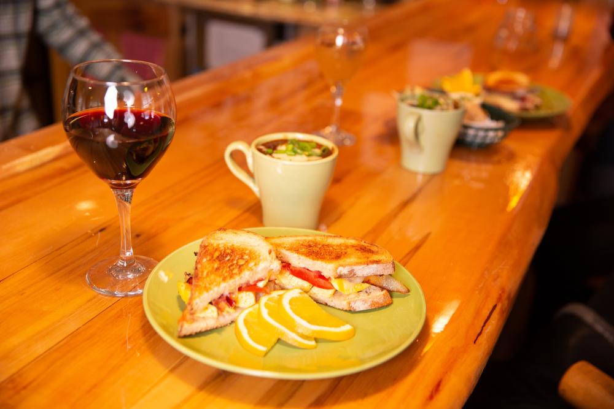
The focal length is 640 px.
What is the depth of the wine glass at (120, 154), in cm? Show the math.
Edge pixels: (118, 59), (118, 296)
Actual size ≈ 29.9 cm
Apparent size = 296 - 59 = 237 px
Depth = focal length * actual size / apparent size = 640 * 29.9 / 237 = 80.7 cm
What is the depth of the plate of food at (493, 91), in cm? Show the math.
Edge pixels: (444, 76), (564, 113)
Actual size ≈ 33.5 cm
Apparent size = sqrt((564 - 444)^2 + (113 - 76)^2) = 126 px
Depth = focal length * actual size / apparent size = 640 * 33.5 / 126 = 170.2 cm
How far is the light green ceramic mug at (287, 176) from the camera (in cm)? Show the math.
Edge pixels: (223, 159), (337, 159)
Actual size ≈ 17.8 cm
Apparent size = 337 - 223 = 114 px
Depth = focal length * actual size / apparent size = 640 * 17.8 / 114 = 99.9 cm
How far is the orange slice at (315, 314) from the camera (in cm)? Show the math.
Edge pixels: (282, 294), (347, 340)
Actual size ≈ 9.3 cm
Apparent size = sqrt((347 - 282)^2 + (340 - 294)^2) = 80 px
Depth = focal length * actual size / apparent size = 640 * 9.3 / 80 = 74.4 cm
